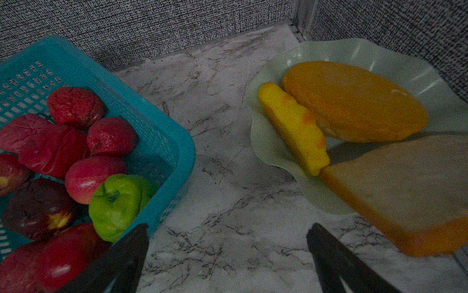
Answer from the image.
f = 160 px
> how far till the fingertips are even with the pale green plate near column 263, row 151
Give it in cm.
10.6 centimetres
